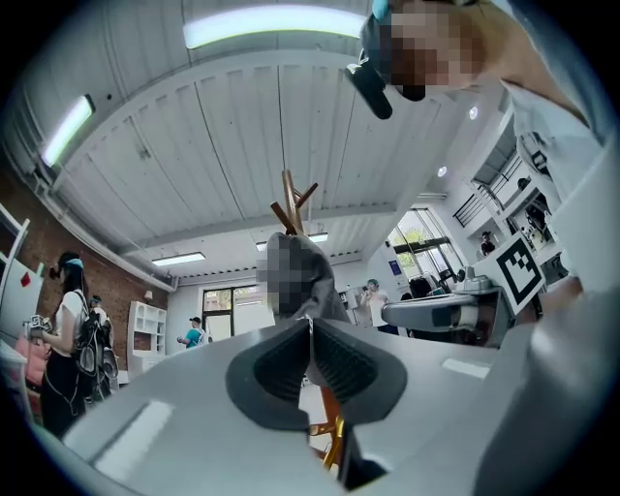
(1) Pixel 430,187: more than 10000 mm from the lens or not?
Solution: No.
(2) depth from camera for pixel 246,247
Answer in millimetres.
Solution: 2873 mm.
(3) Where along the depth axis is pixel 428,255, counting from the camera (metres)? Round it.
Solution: 4.62 m.
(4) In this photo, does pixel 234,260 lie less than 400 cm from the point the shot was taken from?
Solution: Yes.
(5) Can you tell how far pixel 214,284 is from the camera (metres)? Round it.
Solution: 3.63 m.
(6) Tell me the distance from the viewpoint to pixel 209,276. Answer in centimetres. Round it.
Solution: 358 cm.
